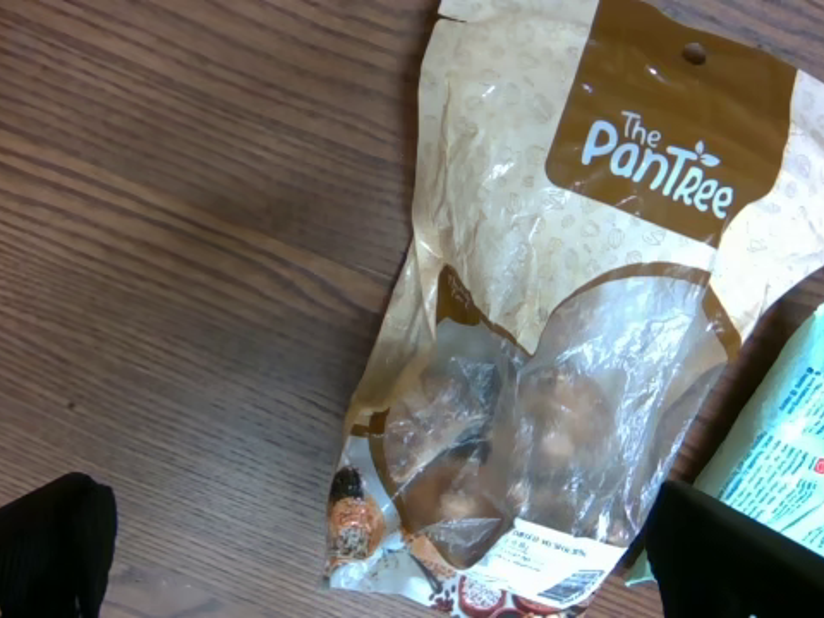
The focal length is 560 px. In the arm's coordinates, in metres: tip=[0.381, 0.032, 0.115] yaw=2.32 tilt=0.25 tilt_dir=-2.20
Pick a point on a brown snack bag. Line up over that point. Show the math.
Brown snack bag: pixel (649, 169)
Spot straight below the gripper: (383, 339)
Offset right in the image: about 0.076 m
Offset up in the image: about 0.060 m
Image right, in the arm's axes = (cos(yaw), sin(yaw)) = (cos(2.32), sin(2.32)) = (-0.681, 0.732)
Image up, in the arm's axes = (-sin(yaw), cos(yaw)) = (-0.732, -0.681)
Move = offset right * image right + offset up * image up = 0.076 * (-0.681, 0.732) + 0.060 * (-0.732, -0.681) = (-0.096, 0.015) m
Goal = tip + move = (0.381, 0.032) + (-0.096, 0.015) = (0.285, 0.047) m
Length of the move = sqrt((-0.096)^2 + 0.015^2) = 0.097 m
Lined up to begin with (within 0.02 m)? 0.097 >= 0.02, so no
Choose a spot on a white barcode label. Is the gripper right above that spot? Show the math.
White barcode label: pixel (550, 565)
Spot straight below the gripper: (383, 339)
Offset right in the image: about 0.058 m
Offset up in the image: about -0.070 m
Image right, in the arm's axes = (cos(yaw), sin(yaw)) = (cos(2.32), sin(2.32)) = (-0.681, 0.732)
Image up, in the arm's axes = (-sin(yaw), cos(yaw)) = (-0.732, -0.681)
Move = offset right * image right + offset up * image up = 0.058 * (-0.681, 0.732) + (-0.070) * (-0.732, -0.681) = (0.012, 0.090) m
Goal = tip + move = (0.381, 0.032) + (0.012, 0.090) = (0.393, 0.122) m
Length of the move = sqrt(0.012^2 + 0.090^2) = 0.091 m
Lined up (within 0.02 m)? 0.091 >= 0.02, so no
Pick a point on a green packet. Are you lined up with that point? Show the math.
Green packet: pixel (812, 466)
Spot straight below the gripper: (383, 339)
Offset right in the image: about 0.148 m
Offset up in the image: about -0.038 m
Image right, in the arm's axes = (cos(yaw), sin(yaw)) = (cos(2.32), sin(2.32)) = (-0.681, 0.732)
Image up, in the arm's axes = (-sin(yaw), cos(yaw)) = (-0.732, -0.681)
Move = offset right * image right + offset up * image up = 0.148 * (-0.681, 0.732) + (-0.038) * (-0.732, -0.681) = (-0.073, 0.134) m
Goal = tip + move = (0.381, 0.032) + (-0.073, 0.134) = (0.308, 0.166) m
Length of the move = sqrt((-0.073)^2 + 0.134^2) = 0.153 m
Lined up (within 0.02 m)? 0.153 >= 0.02, so no
